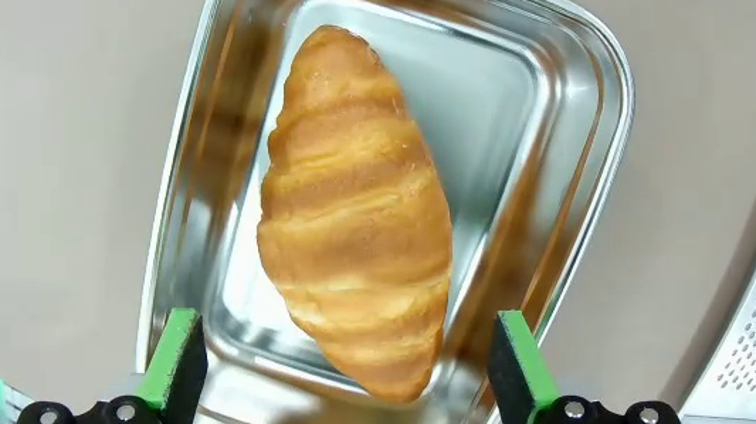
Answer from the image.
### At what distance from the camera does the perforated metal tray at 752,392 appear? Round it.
It's 21 centimeters away.

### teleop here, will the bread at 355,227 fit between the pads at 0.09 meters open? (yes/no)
yes

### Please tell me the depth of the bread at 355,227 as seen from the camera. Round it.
About 16 centimeters from the camera.

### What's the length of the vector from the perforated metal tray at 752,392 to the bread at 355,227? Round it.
Approximately 26 centimeters.

